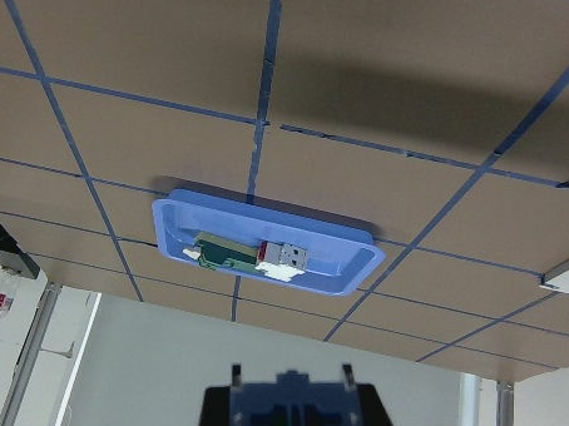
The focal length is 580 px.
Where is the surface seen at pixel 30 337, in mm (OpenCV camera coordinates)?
(-622, 306, 1393)

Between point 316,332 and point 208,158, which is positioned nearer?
point 208,158

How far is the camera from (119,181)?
2.665 feet

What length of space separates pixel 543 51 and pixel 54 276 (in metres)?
1.23

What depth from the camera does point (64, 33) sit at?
1.744 feet

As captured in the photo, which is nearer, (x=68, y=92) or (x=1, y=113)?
(x=68, y=92)

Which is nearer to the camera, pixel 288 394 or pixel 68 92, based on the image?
pixel 288 394

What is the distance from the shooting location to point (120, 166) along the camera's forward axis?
0.77 meters

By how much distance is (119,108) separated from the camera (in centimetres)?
63.6

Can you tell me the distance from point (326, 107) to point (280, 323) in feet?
3.02

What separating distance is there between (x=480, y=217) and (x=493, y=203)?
1.50 inches

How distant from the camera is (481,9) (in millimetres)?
431

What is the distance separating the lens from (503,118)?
543mm

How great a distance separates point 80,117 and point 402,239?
45.9 cm

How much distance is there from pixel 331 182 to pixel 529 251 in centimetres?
29.2

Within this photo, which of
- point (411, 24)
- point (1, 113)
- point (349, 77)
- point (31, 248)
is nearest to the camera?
point (411, 24)

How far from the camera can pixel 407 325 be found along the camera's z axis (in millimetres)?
1219

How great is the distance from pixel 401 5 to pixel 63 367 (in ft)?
7.68

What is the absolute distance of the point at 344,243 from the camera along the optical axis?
86.7cm

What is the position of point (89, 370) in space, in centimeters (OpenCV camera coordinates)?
(-81.1, 65.6, 238.3)

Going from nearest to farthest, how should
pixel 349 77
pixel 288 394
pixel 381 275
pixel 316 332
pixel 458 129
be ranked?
pixel 288 394, pixel 349 77, pixel 458 129, pixel 381 275, pixel 316 332

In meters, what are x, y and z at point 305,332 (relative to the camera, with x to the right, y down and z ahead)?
(0.050, 0.294, 1.442)

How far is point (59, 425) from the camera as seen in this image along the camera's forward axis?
2.32 metres
